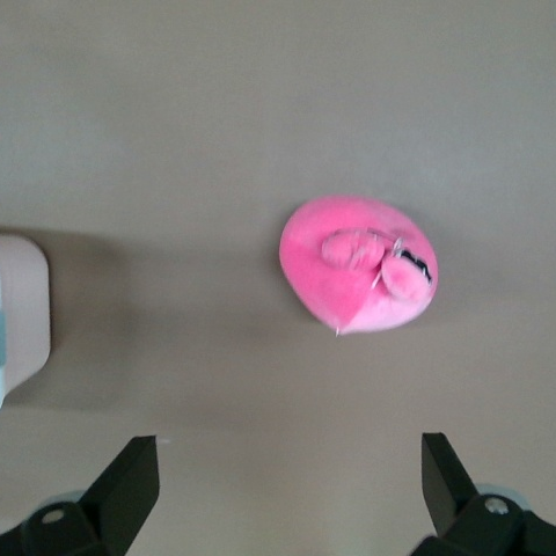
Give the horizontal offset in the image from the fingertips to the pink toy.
Right 5.3 centimetres.

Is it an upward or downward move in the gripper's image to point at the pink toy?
Up.

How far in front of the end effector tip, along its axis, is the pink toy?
28.9 centimetres.

